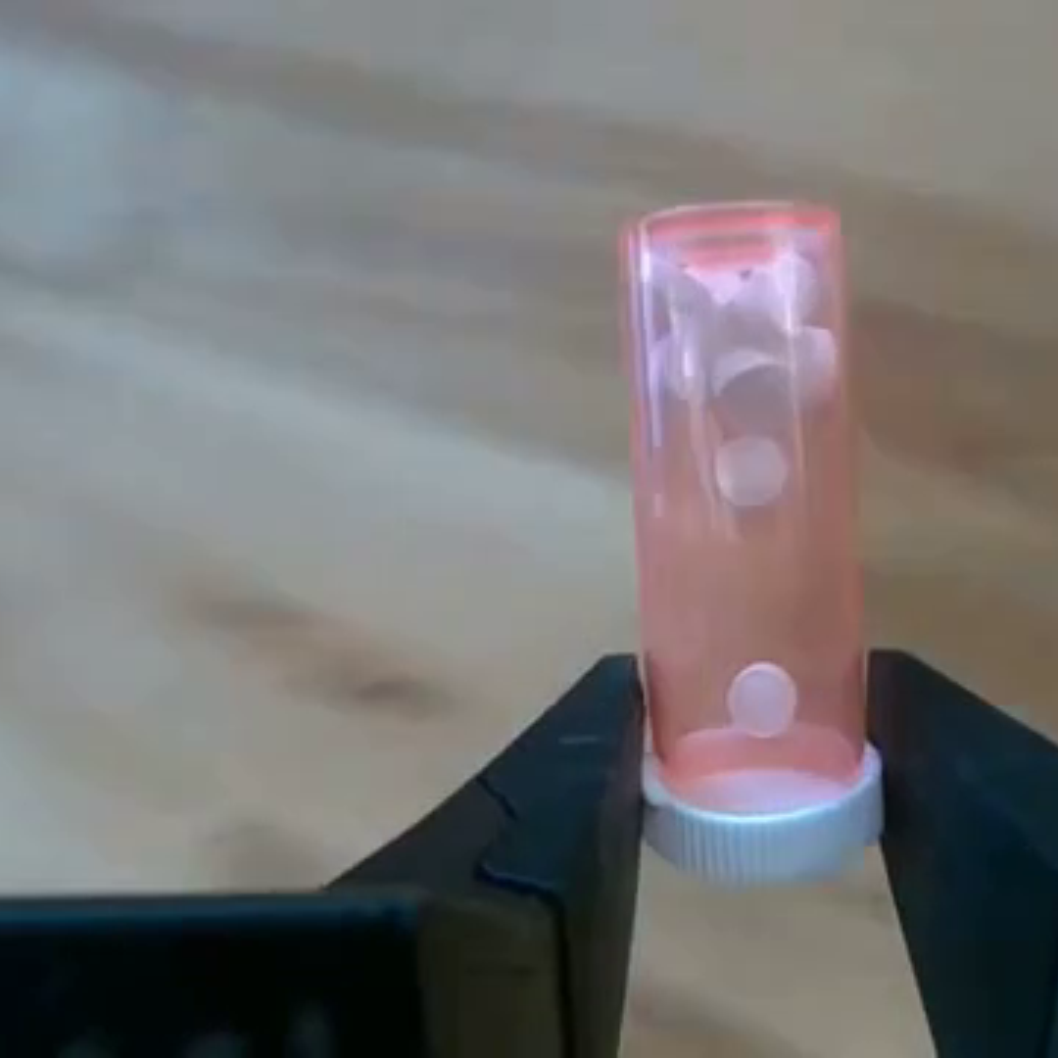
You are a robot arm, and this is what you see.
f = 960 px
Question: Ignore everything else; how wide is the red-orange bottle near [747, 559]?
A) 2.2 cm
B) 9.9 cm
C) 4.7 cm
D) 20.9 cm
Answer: A)

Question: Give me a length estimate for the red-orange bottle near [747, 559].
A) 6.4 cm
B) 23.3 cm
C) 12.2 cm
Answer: A)

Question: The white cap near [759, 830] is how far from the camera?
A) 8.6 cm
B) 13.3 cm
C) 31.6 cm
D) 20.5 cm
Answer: A)

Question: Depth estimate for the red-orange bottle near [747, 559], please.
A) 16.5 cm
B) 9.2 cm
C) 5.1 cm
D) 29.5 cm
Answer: B)

